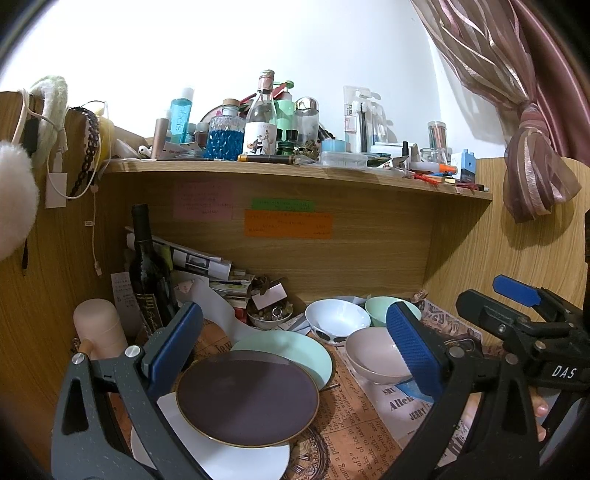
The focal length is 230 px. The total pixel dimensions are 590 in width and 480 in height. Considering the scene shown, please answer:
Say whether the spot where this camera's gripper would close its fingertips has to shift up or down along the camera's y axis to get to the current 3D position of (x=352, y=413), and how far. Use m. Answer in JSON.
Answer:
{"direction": "down", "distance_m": 0.222}

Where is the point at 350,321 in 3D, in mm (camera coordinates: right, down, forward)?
(131, 196, 500)

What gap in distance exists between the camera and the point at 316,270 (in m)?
0.564

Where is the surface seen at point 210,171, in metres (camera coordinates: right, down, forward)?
(-0.115, -0.089, 0.282)

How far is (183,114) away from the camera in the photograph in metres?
0.348

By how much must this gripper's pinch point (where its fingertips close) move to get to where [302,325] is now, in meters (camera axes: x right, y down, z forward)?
(0.018, 0.163, 0.357)

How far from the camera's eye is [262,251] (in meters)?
0.537

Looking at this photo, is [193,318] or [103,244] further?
[103,244]

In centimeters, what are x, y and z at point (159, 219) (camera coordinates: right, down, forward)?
(-33.1, -4.6, 48.2)

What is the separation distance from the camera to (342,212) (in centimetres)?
54.2

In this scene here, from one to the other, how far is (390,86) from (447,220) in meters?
0.411

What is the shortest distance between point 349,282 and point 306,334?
190mm

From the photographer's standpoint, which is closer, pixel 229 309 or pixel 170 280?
pixel 170 280

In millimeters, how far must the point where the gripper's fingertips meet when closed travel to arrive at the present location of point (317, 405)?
213

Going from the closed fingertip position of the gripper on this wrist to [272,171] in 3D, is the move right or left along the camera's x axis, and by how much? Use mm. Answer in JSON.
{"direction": "left", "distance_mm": 29}

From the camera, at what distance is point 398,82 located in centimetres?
49.9

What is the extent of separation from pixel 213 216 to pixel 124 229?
21.2 cm

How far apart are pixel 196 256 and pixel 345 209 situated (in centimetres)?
35.7

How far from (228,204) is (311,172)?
27.1 centimetres

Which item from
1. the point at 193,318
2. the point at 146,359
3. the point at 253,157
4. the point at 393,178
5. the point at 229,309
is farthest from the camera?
the point at 229,309

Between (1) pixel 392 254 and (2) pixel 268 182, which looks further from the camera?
(1) pixel 392 254

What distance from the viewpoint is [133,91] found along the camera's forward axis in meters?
0.400

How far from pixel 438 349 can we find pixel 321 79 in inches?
23.94

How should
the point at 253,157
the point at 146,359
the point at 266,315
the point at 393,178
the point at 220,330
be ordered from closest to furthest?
1. the point at 146,359
2. the point at 253,157
3. the point at 393,178
4. the point at 220,330
5. the point at 266,315

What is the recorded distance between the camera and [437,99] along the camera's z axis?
1.716 ft

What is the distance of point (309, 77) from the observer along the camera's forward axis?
1.546 ft

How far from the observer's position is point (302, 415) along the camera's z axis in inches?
8.81
